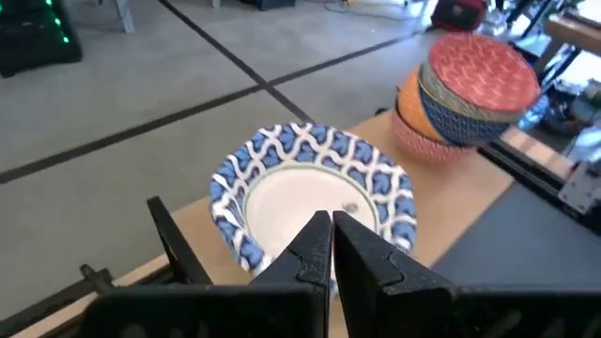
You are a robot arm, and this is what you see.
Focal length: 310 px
<question>Estimate the camera's range to the spot at (275, 109). Measure in feet. Digits only.</question>
<answer>6.2</answer>
<question>Figure out whether the spot at (177, 147) or the spot at (292, 104) is nearer the camera.</question>
<answer>spot at (177, 147)</answer>
<question>the spot at (333, 237) further from lens than the spot at (256, 129)
(Y/N)</question>
<answer>N</answer>
<question>Depth reading at the spot at (430, 61) (feet)? Digits only.</question>
<answer>1.1</answer>
